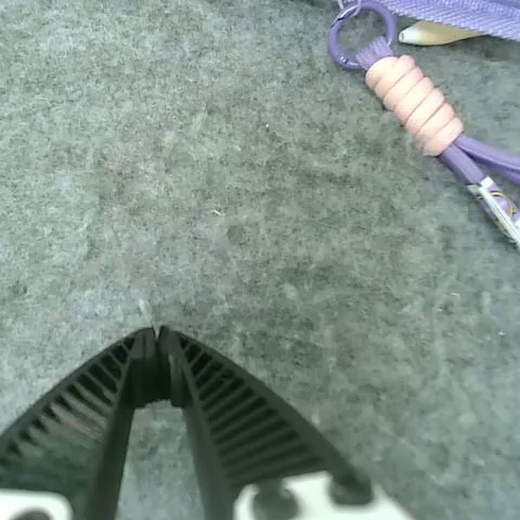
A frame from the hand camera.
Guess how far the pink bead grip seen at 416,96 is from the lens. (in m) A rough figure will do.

0.17 meters or so.

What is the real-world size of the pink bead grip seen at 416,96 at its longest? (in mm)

It measures roughly 39 millimeters.

